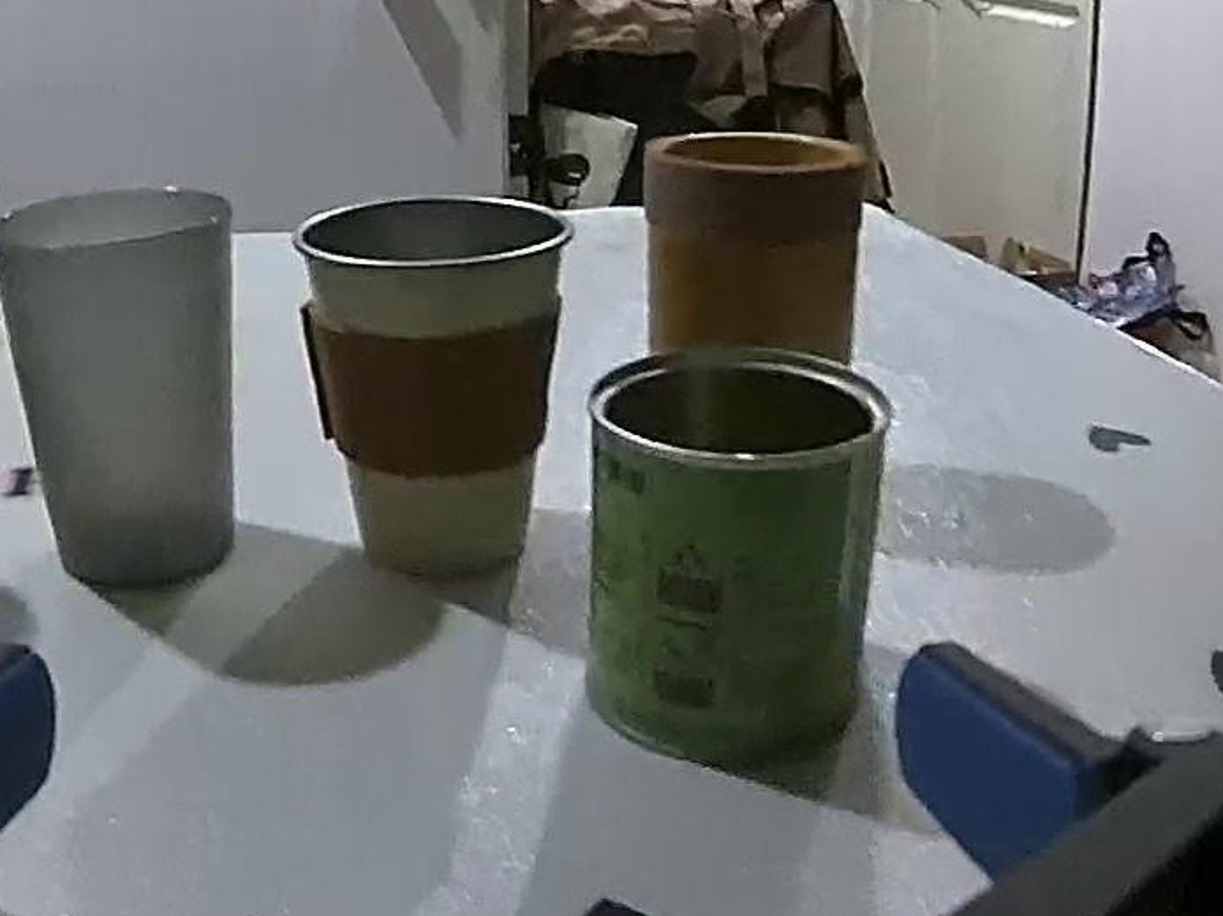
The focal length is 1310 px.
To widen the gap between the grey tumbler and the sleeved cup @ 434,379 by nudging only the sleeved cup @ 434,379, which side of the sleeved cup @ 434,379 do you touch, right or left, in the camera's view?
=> left
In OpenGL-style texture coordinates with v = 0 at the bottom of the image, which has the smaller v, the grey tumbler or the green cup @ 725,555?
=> the green cup
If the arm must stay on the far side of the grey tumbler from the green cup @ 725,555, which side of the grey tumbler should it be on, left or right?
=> left
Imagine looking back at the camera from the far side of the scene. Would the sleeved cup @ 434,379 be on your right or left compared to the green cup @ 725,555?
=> right
